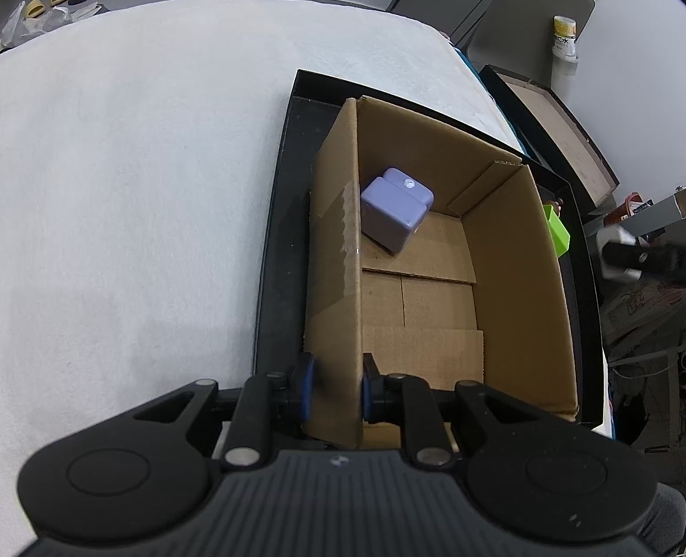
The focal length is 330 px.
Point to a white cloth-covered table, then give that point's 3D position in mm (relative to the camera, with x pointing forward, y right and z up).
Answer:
[123, 188], at (205, -169, 71)

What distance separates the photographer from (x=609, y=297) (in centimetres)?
65.3

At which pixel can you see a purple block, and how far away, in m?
[397, 212], 0.215 m

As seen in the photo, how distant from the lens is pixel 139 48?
9.74 inches

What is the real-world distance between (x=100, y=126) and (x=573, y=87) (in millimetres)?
1099

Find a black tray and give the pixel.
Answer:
[276, 254]

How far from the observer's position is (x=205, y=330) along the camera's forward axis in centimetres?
20.0

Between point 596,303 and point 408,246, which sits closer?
point 408,246

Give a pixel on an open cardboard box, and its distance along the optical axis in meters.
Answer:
(517, 275), 0.218 meters

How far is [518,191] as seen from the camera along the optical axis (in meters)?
0.22

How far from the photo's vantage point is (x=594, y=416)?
0.30m

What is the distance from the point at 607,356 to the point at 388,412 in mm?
875

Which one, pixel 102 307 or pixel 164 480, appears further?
pixel 102 307

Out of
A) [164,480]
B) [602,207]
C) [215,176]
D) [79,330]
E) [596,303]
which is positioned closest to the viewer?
[164,480]

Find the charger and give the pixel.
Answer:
(608, 238)

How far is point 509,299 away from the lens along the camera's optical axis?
22.2 cm

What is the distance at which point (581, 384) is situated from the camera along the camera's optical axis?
1.093 feet

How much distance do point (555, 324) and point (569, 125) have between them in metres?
0.87

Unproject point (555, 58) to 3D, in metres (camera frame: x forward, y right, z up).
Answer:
(0.602, 0.585, 0.609)

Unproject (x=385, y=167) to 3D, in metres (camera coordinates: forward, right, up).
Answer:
(0.233, 0.032, 0.083)

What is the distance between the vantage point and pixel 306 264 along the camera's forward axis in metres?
0.24
